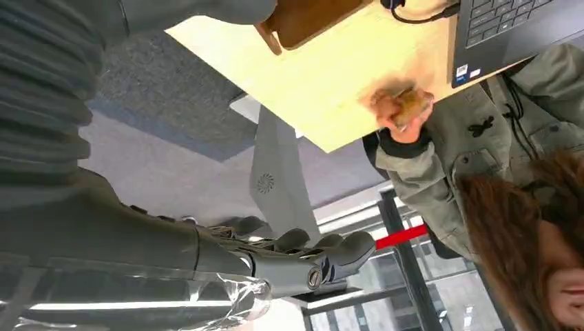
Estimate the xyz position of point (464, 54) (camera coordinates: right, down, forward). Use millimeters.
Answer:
(260, -172, 447)

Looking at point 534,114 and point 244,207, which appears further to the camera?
point 244,207

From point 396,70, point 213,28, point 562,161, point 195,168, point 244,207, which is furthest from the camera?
point 244,207

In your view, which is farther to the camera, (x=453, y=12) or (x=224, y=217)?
(x=224, y=217)

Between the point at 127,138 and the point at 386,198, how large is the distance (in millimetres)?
2996

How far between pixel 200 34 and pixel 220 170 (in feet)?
6.65

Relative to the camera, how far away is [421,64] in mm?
467

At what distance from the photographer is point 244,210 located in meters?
3.27

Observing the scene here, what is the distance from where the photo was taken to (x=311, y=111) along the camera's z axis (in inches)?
20.22

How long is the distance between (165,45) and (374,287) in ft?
10.63

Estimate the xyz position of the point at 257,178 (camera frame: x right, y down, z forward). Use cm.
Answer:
(-16.6, 5.3, 140.8)

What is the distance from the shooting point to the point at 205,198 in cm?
273.5

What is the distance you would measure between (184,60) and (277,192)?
701mm

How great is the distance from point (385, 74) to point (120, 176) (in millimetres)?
2093

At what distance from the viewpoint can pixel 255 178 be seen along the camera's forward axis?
1.41 m

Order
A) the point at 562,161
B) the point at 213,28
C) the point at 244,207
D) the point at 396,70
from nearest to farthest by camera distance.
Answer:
the point at 213,28
the point at 396,70
the point at 562,161
the point at 244,207

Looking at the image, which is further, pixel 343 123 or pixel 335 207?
pixel 335 207

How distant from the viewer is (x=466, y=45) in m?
0.43

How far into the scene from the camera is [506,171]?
68.0cm

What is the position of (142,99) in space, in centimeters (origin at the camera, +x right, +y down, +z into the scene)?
(-73.4, -33.3, 145.3)

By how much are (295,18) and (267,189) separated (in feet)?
3.92

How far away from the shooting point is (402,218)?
3.69 metres

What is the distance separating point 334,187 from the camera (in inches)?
129.19
